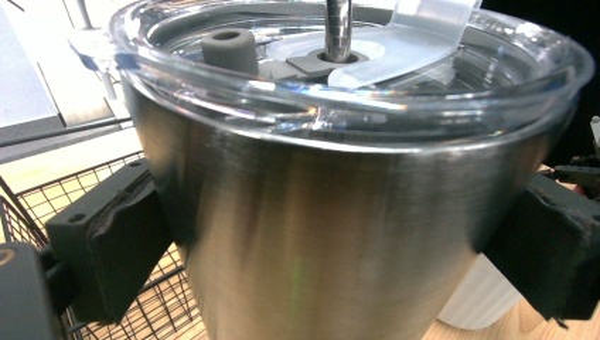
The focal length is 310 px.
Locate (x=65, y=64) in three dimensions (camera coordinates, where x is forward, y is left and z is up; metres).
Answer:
(2.112, 1.626, 0.734)

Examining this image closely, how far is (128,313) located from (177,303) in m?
0.038

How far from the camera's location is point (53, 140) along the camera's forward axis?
1.436m

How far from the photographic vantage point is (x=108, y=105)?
1711 mm

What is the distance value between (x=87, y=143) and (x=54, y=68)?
7.258ft

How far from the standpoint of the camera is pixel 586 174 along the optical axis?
1.112 feet

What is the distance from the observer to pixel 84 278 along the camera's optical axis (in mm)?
64

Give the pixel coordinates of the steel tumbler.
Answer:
(333, 234)

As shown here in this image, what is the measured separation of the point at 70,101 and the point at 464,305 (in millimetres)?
2131

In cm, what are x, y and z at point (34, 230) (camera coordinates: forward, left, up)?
(26.6, 23.1, -5.2)

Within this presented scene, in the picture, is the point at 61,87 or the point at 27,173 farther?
the point at 61,87

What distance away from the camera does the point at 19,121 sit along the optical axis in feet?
4.614

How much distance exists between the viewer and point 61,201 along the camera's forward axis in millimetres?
339

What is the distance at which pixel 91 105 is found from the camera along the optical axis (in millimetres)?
1711

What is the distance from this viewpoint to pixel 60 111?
1642mm

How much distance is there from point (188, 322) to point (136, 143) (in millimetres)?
281

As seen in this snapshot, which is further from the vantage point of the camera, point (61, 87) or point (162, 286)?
point (61, 87)

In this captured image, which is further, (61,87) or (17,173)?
(61,87)

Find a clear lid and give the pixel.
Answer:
(354, 64)
